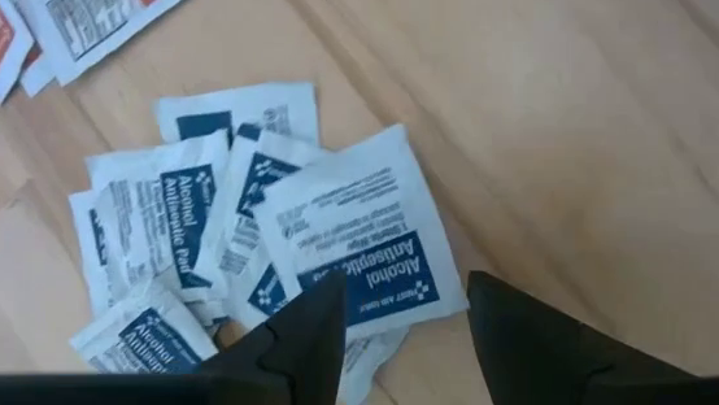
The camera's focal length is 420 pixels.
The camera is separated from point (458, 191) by 4.3 inches.
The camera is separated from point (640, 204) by 3.8 inches.
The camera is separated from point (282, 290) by 4.8 inches.
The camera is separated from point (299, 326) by 2.9 inches.
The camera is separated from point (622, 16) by 3.9 inches.
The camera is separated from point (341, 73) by 4.7 inches.
